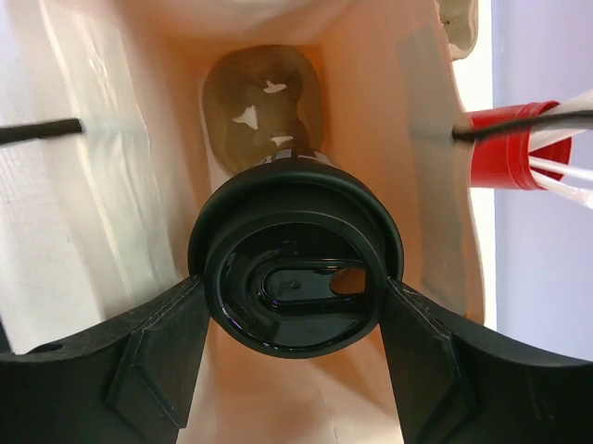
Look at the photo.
Prompt: Which is more close to camera, the surface at 271,310 or the surface at 478,385? Answer in a sentence.
Response: Between the surface at 271,310 and the surface at 478,385, the one closer to the camera is the surface at 478,385.

Prompt: Does the surface at 452,339 or the surface at 426,74 sit farther from the camera? Answer in a sentence.
Response: In this photo, of the surface at 452,339 and the surface at 426,74, the more distant one is the surface at 426,74.

Prompt: Depth ordering question: the surface at 272,226 in front of the surface at 571,352 relative to the camera? Yes or no?
Response: Yes

